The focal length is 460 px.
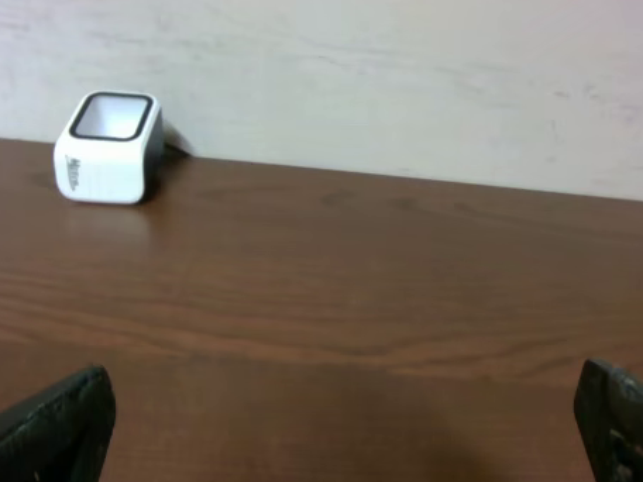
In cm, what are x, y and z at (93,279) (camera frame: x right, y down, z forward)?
(-18.6, 3.2, 38.0)

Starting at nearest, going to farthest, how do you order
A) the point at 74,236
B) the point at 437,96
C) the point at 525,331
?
1. the point at 525,331
2. the point at 74,236
3. the point at 437,96

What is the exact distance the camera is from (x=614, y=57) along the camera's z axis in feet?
1.729

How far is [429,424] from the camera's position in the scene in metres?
0.285

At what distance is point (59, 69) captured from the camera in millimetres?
563

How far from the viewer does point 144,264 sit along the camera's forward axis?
15.83 inches

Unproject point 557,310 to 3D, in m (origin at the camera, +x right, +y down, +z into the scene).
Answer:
(0.208, 0.061, 0.394)

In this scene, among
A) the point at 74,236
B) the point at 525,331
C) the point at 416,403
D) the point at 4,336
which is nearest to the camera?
the point at 416,403

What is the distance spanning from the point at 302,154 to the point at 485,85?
0.245 meters

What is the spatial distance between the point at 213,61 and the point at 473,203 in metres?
0.361

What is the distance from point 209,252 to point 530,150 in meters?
0.433

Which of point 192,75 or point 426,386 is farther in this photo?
point 192,75

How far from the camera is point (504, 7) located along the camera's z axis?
507 millimetres

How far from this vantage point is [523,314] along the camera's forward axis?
1.262 ft

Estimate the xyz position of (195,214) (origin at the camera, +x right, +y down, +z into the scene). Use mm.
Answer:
(-131, -27, 483)

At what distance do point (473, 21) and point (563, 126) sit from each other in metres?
0.180

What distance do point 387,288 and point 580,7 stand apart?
15.74 inches

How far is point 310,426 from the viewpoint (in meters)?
0.278

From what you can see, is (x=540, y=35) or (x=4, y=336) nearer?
(x=4, y=336)

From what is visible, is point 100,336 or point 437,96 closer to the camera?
point 100,336

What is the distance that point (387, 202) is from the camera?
54.5 centimetres

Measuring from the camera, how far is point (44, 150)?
0.591 meters

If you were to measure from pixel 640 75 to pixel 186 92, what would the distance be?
1.825ft
